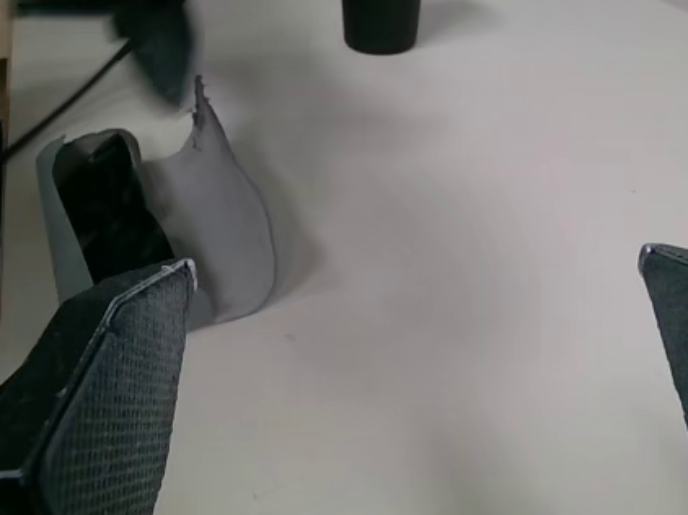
For the spot at <661, 269> versus the spot at <343, 458>, the deeper object is the spot at <343, 458>.
Seen from the camera, the spot at <339, 222> lies at a depth of thirty-four centimetres.
The z-distance from the camera to the spot at <385, 478> is twenty-three centimetres.
The spot at <333, 144> has a depth from the camera of forty centimetres.
